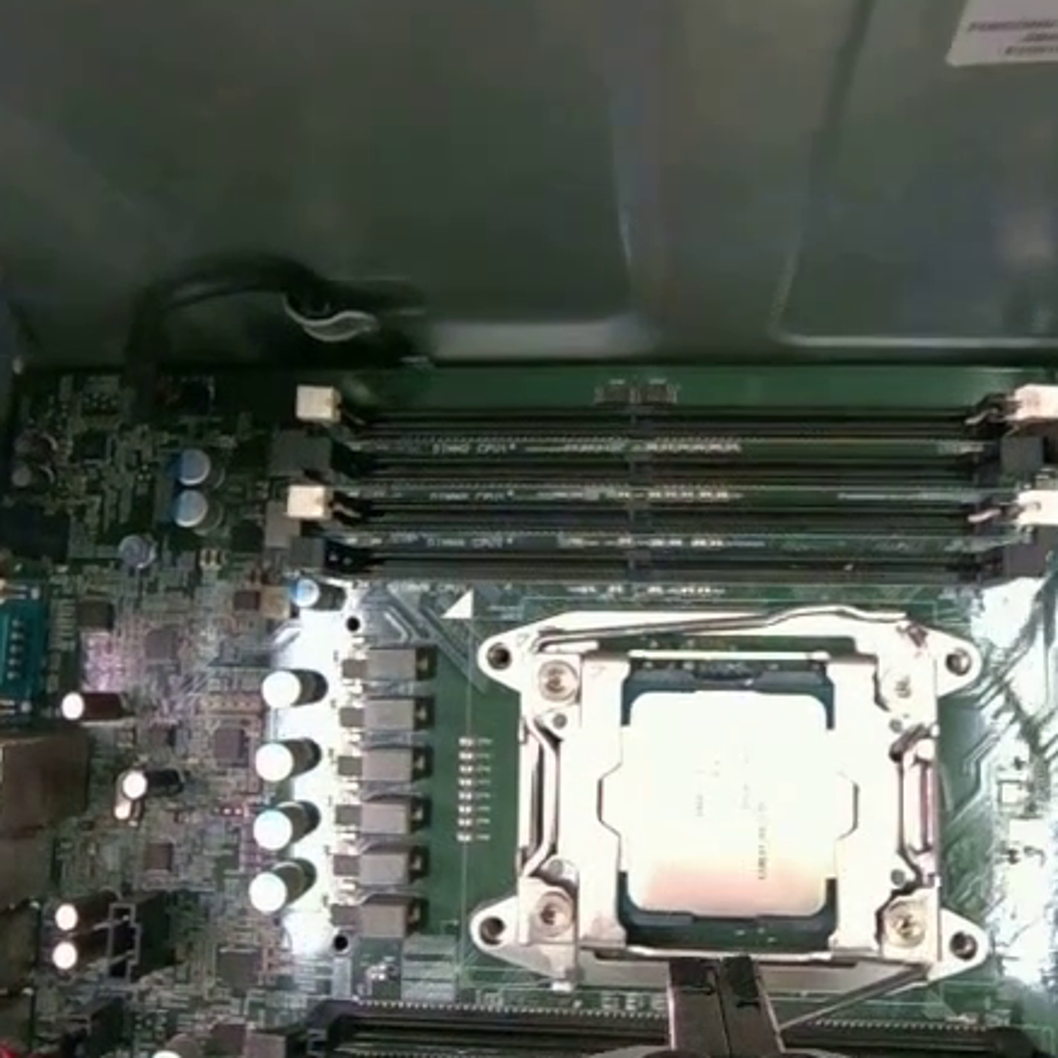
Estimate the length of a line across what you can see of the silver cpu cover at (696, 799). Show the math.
Actual span: about 8.2 cm
Edges: (520, 799), (936, 799)
Apparent span = 936 - 520 = 416 px
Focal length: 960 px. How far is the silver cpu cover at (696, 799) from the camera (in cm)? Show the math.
Distance = focal length * actual span / apparent span = 960 * 8.2 / 416 = 18.9 cm
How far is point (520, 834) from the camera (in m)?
0.191
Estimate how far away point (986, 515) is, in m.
0.191
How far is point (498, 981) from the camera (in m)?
0.193
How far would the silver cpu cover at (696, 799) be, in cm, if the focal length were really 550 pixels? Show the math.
Distance = focal length * actual span / apparent span = 550 * 8.2 / 416 = 10.8 cm
